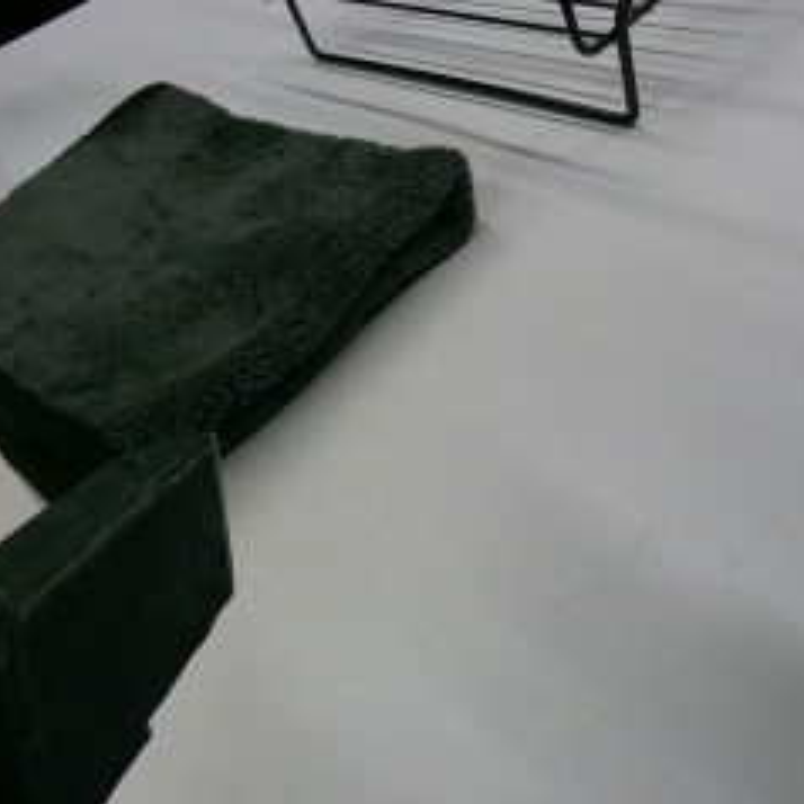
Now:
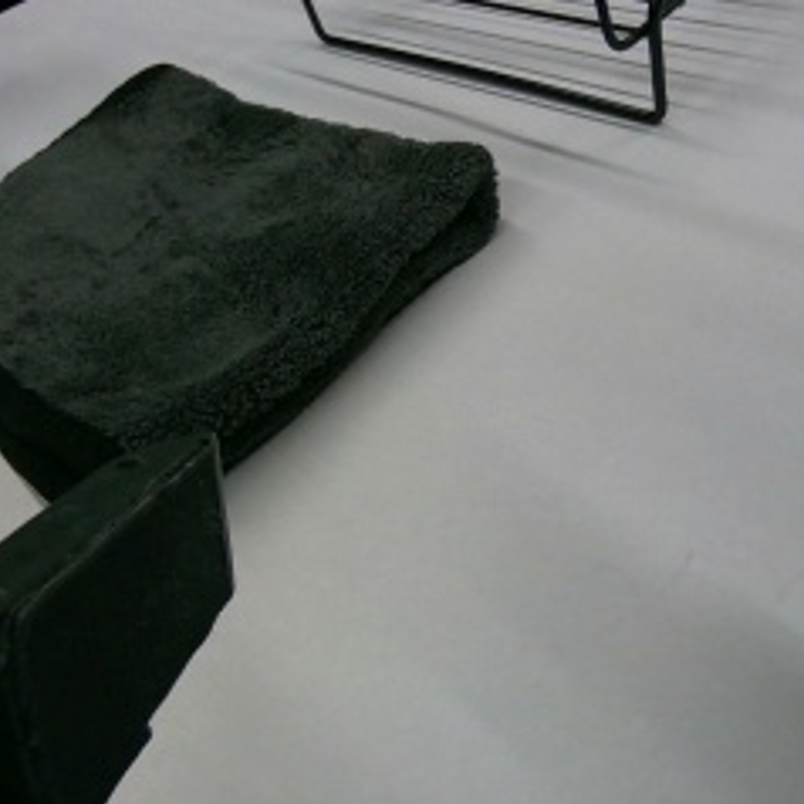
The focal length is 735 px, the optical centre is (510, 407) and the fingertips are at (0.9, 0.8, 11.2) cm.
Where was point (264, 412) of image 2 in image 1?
[245, 405]
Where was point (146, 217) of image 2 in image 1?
[141, 227]
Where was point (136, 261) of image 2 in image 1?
[130, 268]
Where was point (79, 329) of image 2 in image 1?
[73, 332]
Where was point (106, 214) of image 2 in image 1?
[103, 225]
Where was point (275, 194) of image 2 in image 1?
[261, 201]
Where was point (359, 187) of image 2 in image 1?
[342, 193]
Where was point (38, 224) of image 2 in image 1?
[39, 236]
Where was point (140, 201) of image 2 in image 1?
[135, 211]
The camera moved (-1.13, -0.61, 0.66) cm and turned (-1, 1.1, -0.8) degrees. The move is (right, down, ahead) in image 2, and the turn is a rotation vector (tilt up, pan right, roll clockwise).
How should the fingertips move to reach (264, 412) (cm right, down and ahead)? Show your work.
Same point in image 1: (245, 405)
Lens distortion: small
Corrected for the turn = (245, 405) rotated by (1, -1.1, 0.8) degrees = (229, 388)
Disparity in x = 229 − 264 = -35 px
Pixels from centre = 229 − 510 = -281 px
Depth = (focal length × move right − pixels from centre × move ahead) ÷ disparity = (735 × (-1.13) − (-281) × 0.66) ÷ (-35) = (-830.55 − (-185.46)) ÷ (-35) = -645.09 ÷ (-35) = 18.4 cm
Right of the camera = (x − centre x) × depth ÷ focal length = (264 − 510) × 18.4 ÷ 735 = -6.2 cm
Down from the camera = (y − centre y) × depth ÷ focal length = (412 − 407) × 18.4 ÷ 735 = 0.1 cm
Offset = (right, down, depth) − fingertips = (-6.2, 0.1, 18.4) − (0.9, 0.8, 11.2) = (-7.1, -0.7, 7.2) cm
Between the fingers? no
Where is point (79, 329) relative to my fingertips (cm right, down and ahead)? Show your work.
Same point in image 1: (73, 332)
Lens distortion: small
Corrected for the turn = (73, 332) rotated by (1, -1.1, 0.8) degrees = (54, 312)
Disparity in x = 54 − 79 = -25 px
Pixels from centre = 54 − 510 = -456 px
Depth = (focal length × move right − pixels from centre × move ahead) ÷ disparity = (735 × (-1.13) − (-456) × 0.66) ÷ (-25) = (-830.55 − (-300.96)) ÷ (-25) = -529.59 ÷ (-25) = 21.2 cm
Right of the camera = (x − centre x) × depth ÷ focal length = (79 − 510) × 21.2 ÷ 735 = -12.4 cm
Down from the camera = (y − centre y) × depth ÷ focal length = (329 − 407) × 21.2 ÷ 735 = -2.2 cm
Offset = (right, down, depth) − fingertips = (-12.4, -2.2, 21.2) − (0.9, 0.8, 11.2) = (-13.3, -3.0, 10.0) cm
Between the fingers? no
